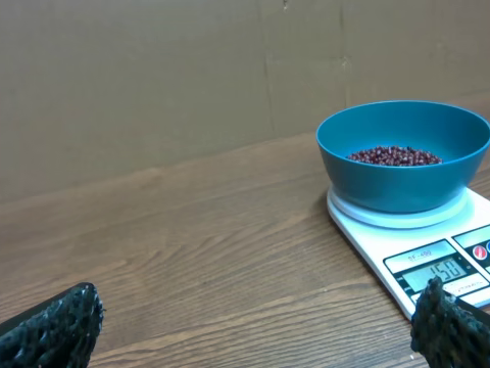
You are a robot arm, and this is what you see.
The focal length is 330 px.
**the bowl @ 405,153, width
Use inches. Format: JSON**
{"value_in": 5.4}

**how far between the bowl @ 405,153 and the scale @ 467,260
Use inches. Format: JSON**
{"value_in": 5.4}

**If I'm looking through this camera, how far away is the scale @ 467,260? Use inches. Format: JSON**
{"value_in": 11.2}

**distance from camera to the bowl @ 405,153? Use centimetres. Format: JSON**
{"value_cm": 37.6}

